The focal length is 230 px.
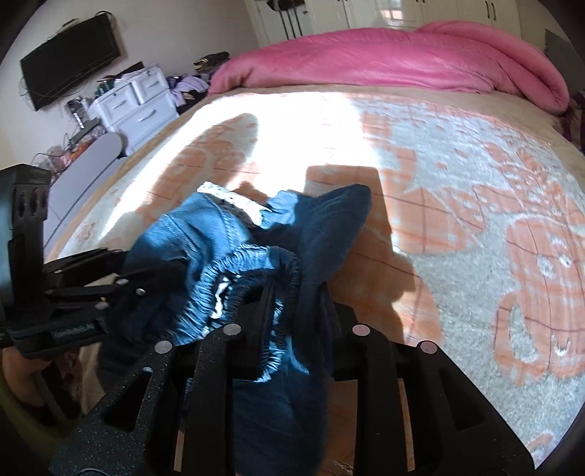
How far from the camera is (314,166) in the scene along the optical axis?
0.916ft

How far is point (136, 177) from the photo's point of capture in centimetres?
42.3

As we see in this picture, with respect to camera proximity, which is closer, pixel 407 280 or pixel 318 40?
pixel 407 280

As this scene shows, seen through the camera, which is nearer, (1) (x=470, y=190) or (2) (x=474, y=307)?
(2) (x=474, y=307)

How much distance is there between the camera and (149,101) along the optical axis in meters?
1.111

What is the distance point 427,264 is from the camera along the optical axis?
0.533 ft

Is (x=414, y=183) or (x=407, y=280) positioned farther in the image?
(x=414, y=183)

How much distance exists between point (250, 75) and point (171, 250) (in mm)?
780

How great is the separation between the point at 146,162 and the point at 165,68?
176.3 centimetres

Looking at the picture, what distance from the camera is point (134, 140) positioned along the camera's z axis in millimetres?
1097

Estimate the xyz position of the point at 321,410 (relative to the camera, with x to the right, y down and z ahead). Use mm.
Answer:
(15, 90, 89)

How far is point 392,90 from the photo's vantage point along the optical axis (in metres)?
0.452

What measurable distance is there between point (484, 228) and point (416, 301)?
0.376 feet

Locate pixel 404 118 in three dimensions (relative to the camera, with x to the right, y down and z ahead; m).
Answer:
(0.200, -0.205, 0.328)

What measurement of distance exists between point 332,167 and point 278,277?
0.189m

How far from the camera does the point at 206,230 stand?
165 mm

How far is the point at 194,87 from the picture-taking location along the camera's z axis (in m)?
1.336

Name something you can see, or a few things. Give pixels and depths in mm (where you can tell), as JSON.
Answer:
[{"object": "wall television", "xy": [69, 48]}, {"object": "jeans", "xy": [219, 234], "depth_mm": 165}]
